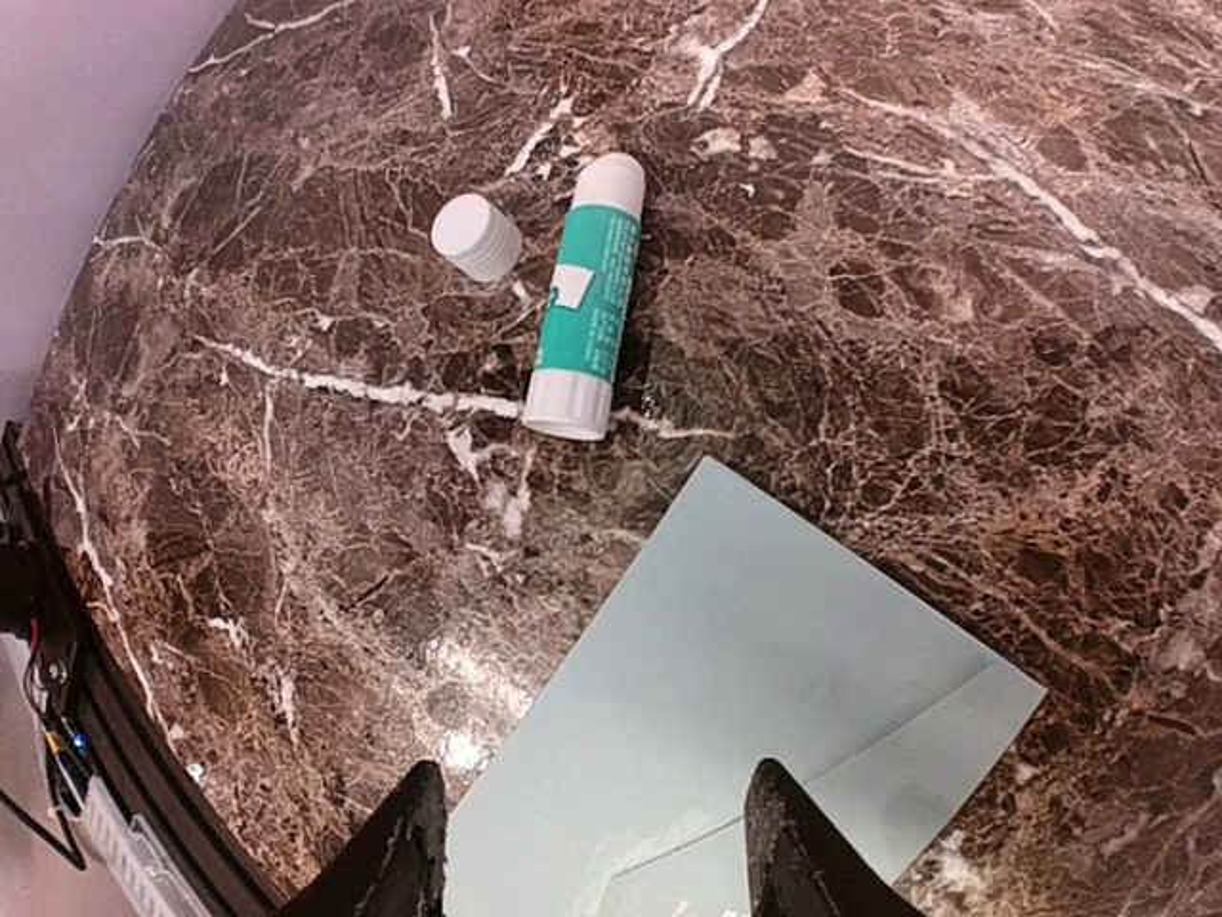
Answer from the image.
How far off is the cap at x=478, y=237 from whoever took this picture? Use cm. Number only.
19.7
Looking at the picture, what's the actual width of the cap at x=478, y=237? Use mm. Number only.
22
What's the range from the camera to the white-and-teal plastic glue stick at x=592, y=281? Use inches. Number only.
6.9
